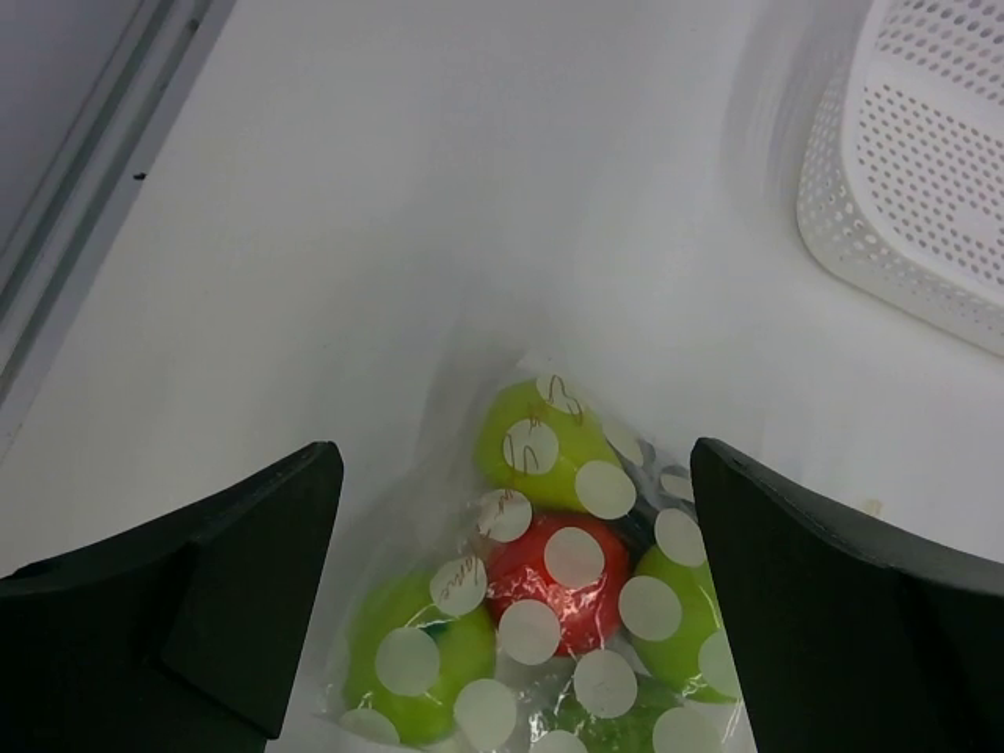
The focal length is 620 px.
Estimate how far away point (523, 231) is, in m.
0.403
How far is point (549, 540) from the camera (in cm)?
29.6
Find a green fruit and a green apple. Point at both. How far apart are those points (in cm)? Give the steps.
Green fruit: at (419, 714), depth ≈ 27.2 cm
Green apple: at (542, 447), depth ≈ 30.3 cm
Difference in the image plane ≈ 12.9 cm
Depth difference = 30.3 - 27.2 = 3.1 cm
Distance = √(difference in the image plane² + depth difference²) = √(12.9² + 3.1²) = 13.3 cm
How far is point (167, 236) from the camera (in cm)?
36.0
